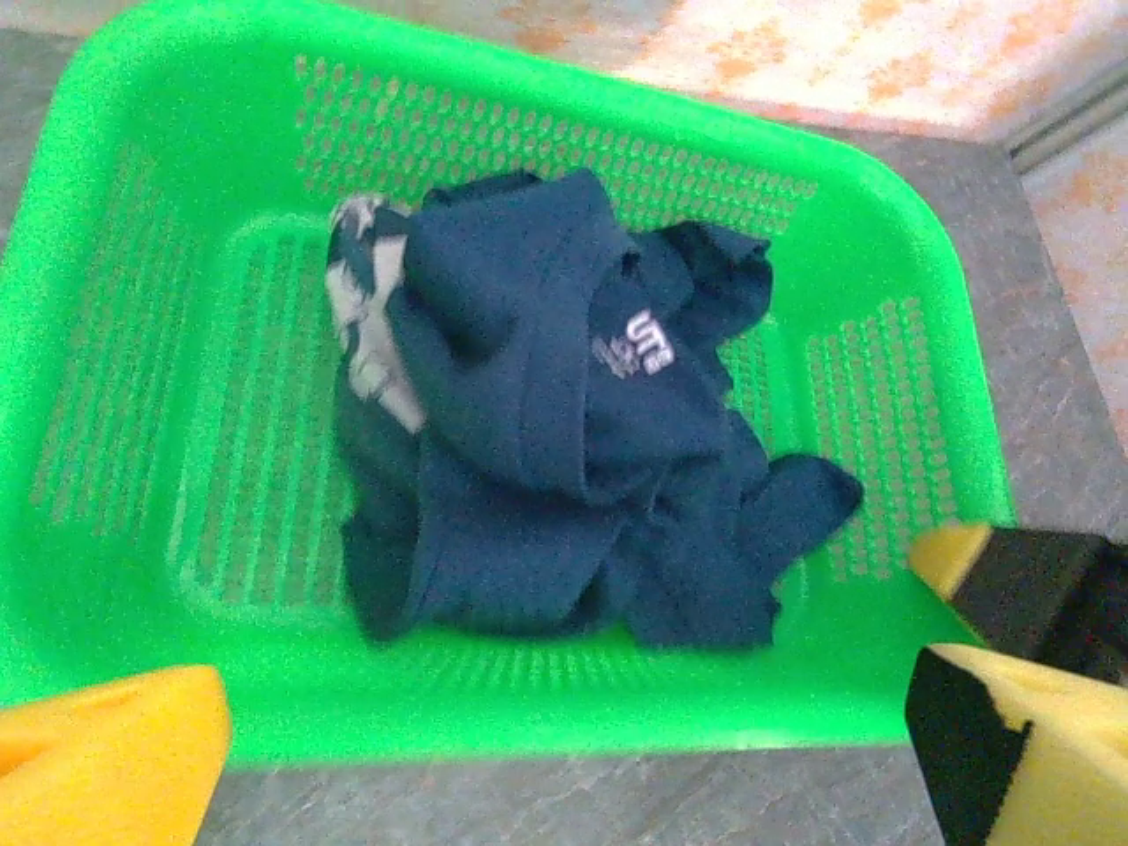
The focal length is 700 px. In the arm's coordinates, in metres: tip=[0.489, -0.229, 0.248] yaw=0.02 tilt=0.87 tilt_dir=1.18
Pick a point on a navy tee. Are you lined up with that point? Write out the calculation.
Navy tee: at (547, 423)
Going straight down, the gripper lands at: (357, 667)
Gap right in the picture: about 0.046 m
Gap up in the picture: about 0.078 m
Picture right, in the arm's axes = (cos(yaw), sin(yaw)) = (cos(0.02), sin(0.02)) = (1.000, 0.020)
Picture up, in the arm's axes = (-sin(yaw), cos(yaw)) = (-0.020, 1.000)
Move = gap right * picture right + gap up * picture up = 0.046 * (1.000, 0.020) + 0.078 * (-0.020, 1.000) = (0.044, 0.079) m
Goal = tip + move = (0.489, -0.229) + (0.044, 0.079) = (0.533, -0.150) m
Length of the move = sqrt(0.044^2 + 0.079^2) = 0.090 m
Lined up (within 0.02 m)? 0.090 >= 0.02, so no
